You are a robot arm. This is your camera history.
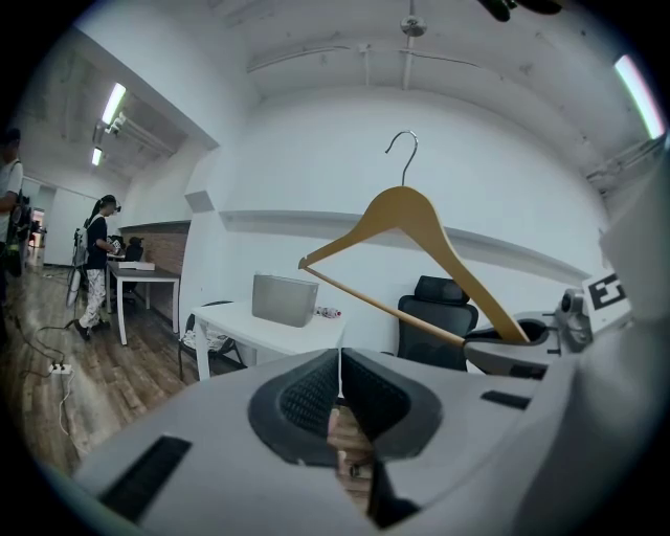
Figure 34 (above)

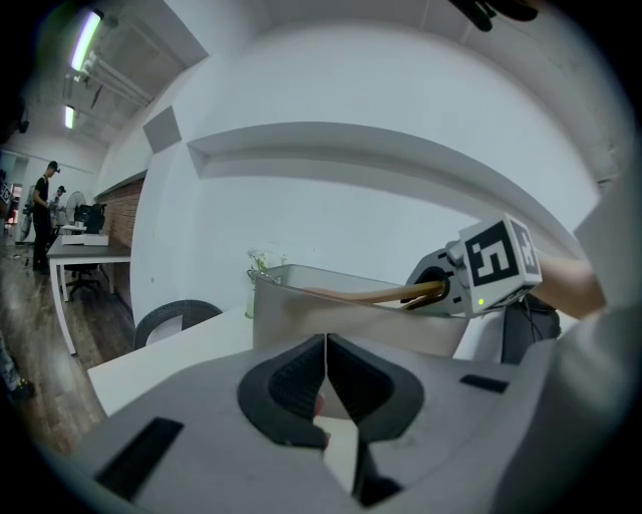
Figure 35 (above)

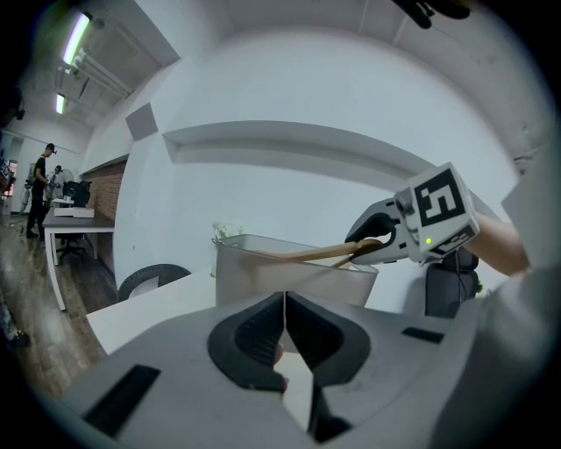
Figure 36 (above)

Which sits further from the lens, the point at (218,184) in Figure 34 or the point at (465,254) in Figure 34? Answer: The point at (218,184) in Figure 34
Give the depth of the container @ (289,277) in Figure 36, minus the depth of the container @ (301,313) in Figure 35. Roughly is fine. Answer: 5 centimetres
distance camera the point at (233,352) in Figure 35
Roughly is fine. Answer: 31 centimetres
